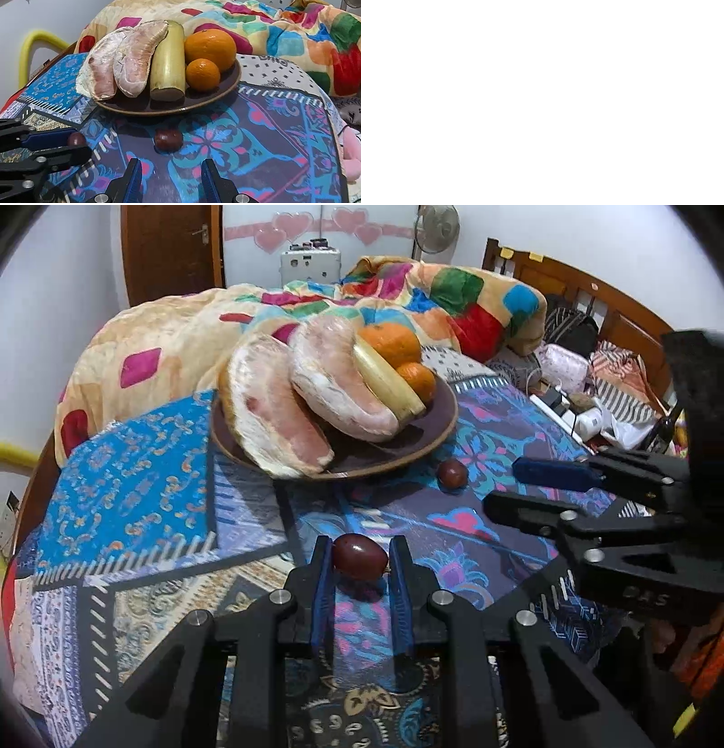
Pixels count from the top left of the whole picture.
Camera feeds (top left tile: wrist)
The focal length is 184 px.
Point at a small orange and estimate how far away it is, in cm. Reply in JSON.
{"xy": [202, 74], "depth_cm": 17.8}
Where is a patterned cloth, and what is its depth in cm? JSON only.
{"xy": [249, 149], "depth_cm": 14.8}
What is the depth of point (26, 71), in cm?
93.7
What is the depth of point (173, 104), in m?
0.18
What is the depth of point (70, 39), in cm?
126.4
